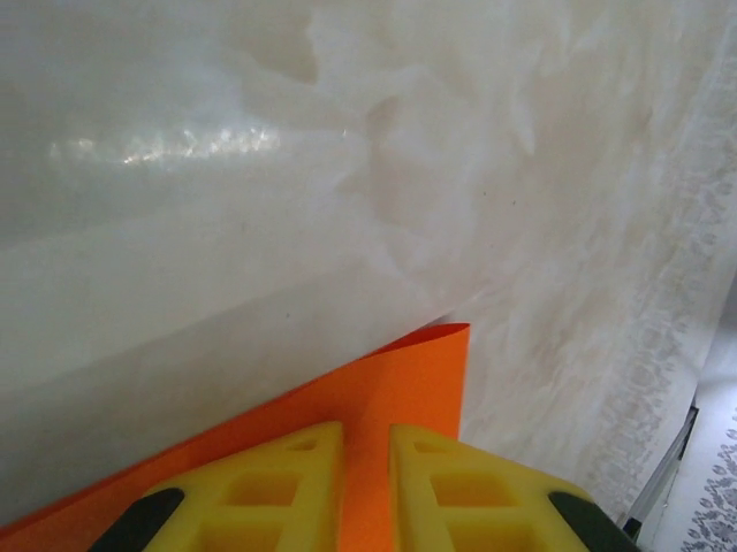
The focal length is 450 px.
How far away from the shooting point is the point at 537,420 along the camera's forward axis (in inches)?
6.91

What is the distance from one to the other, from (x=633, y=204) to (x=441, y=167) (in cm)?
13.0

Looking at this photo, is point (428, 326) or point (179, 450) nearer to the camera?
point (179, 450)

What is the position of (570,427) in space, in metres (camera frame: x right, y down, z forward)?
(0.098, 0.069, 0.210)

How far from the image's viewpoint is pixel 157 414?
0.065m

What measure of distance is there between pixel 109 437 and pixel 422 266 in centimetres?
6.4

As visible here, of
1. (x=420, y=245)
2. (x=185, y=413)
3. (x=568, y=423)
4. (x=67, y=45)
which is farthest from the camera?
(x=568, y=423)

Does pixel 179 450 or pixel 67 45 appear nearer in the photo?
pixel 67 45

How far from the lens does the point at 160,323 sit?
61 millimetres

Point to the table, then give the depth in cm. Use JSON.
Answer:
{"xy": [230, 171], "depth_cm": 6.2}

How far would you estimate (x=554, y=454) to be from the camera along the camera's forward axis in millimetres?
206

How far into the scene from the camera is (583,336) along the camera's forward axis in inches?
7.24

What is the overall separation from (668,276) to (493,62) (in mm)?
229

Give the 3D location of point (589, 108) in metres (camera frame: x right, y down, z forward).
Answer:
(0.066, -0.049, 0.129)

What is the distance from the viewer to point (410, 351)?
0.100 m

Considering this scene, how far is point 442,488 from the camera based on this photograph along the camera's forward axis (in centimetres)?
7.2

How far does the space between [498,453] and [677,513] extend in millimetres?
683

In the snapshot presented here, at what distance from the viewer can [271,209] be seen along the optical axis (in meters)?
0.068
